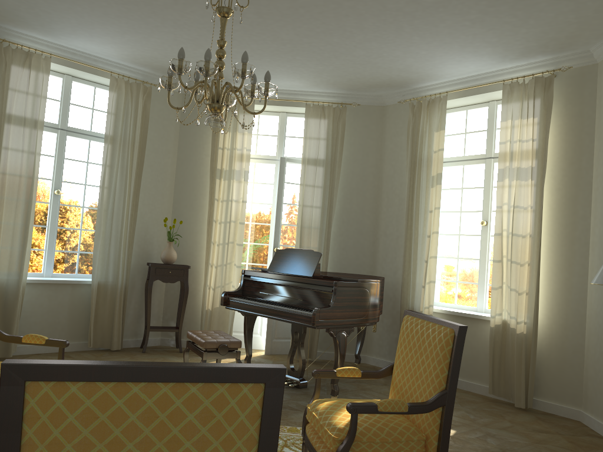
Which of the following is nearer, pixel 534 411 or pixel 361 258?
pixel 534 411

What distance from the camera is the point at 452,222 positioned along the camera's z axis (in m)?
6.56

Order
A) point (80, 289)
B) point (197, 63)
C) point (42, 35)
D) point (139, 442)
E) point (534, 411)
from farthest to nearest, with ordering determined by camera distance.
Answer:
point (80, 289) > point (42, 35) > point (534, 411) > point (197, 63) > point (139, 442)

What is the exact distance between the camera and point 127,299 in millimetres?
6789

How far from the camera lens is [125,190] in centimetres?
655

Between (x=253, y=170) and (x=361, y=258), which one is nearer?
(x=361, y=258)

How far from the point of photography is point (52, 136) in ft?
21.1

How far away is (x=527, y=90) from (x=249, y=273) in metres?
3.55

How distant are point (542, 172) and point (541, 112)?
2.05ft

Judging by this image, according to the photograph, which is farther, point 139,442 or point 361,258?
point 361,258

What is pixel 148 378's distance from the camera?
4.12ft

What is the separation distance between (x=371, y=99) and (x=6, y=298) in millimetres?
5062

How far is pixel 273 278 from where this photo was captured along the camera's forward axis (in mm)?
5503

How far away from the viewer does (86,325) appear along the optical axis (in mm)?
6439

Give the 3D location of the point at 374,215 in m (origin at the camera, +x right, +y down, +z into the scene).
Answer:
(0.99, -0.14, 7.08)

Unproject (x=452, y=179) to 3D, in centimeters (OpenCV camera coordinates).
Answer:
(192, -59, 662)

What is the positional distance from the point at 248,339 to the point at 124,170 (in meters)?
2.63

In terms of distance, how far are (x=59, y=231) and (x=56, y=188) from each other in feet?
1.78

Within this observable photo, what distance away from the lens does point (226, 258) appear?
22.8 feet

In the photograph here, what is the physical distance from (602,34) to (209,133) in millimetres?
4744

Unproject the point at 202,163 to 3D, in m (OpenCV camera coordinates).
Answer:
(-1.36, -0.87, 7.22)

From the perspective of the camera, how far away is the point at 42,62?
5904 mm

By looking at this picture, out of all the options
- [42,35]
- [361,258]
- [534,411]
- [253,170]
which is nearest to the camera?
[534,411]
